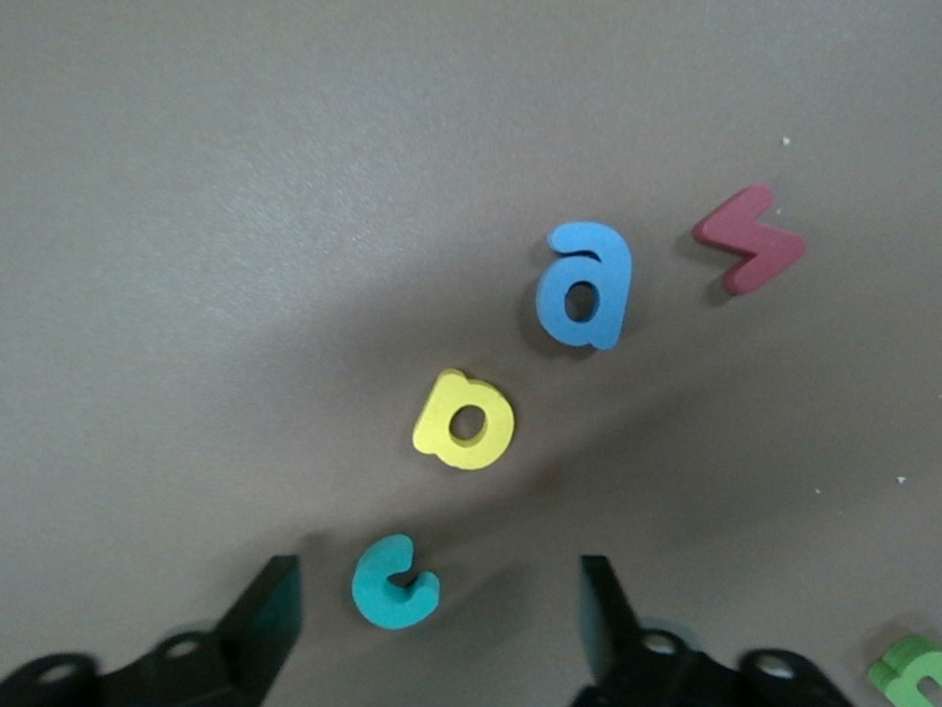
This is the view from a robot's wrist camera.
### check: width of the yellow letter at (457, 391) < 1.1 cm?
Nope

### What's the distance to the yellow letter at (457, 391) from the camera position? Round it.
0.16 m

